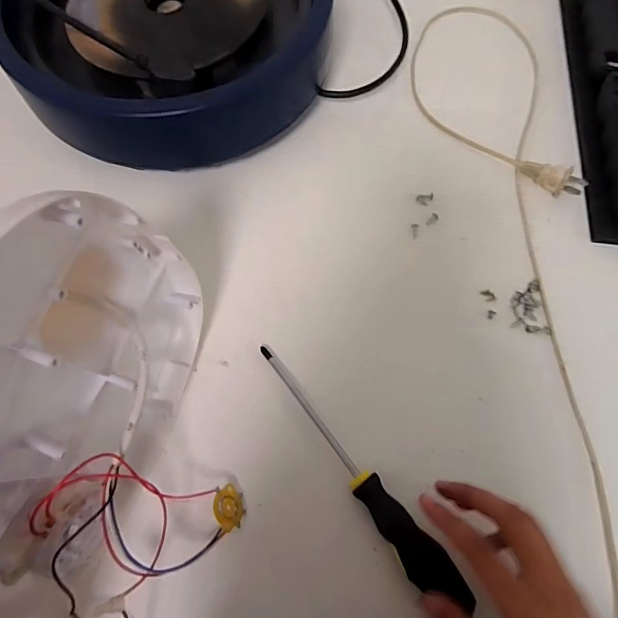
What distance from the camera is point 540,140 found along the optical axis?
43.0cm

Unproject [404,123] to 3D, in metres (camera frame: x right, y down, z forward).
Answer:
(0.095, -0.184, 0.430)

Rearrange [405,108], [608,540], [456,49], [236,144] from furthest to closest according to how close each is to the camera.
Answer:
[456,49]
[405,108]
[236,144]
[608,540]

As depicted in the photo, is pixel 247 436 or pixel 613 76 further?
pixel 613 76

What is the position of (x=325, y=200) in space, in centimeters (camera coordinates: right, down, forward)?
(1.5, -10.0, 39.7)

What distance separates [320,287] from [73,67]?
1.088 ft

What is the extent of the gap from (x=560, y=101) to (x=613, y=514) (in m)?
0.529

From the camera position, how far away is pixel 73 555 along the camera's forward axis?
0.249 m

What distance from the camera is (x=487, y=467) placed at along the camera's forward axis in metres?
0.342

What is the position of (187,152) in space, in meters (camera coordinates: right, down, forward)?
(-0.106, -0.137, 0.380)

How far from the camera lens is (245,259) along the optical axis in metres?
0.382

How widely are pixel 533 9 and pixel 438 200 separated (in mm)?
295

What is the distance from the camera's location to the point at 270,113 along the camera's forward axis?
0.388 meters

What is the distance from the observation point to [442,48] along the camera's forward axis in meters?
0.485

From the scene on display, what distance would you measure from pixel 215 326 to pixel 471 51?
41.8cm

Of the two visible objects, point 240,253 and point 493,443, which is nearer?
point 493,443

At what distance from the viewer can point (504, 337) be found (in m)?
0.363

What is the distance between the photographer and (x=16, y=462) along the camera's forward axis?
0.237m

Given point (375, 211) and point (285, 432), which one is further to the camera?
point (375, 211)

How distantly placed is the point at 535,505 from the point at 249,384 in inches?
9.29

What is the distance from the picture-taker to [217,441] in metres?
0.332

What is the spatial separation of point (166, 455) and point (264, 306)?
0.454 feet

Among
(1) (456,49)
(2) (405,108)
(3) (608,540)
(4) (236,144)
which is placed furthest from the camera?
(1) (456,49)
